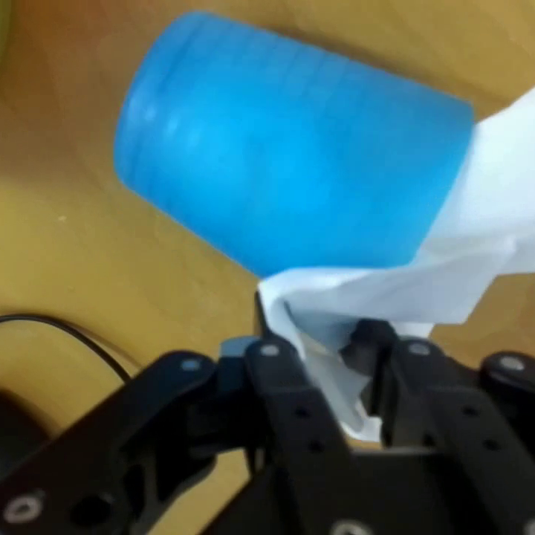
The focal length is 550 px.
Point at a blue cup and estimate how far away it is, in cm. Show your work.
Position in the image: (293, 149)
Opposite edges: (125, 103), (436, 214)
Span in the image = √((436 − 125)² + (214 − 103)²) = 330 px
True span ≈ 8.8 cm
Depth = focal length × true span ÷ span in the image = 550 × 8.8 ÷ 330 = 14.7 cm
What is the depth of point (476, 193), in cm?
14.3
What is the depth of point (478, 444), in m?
0.09
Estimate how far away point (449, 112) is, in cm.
14.1
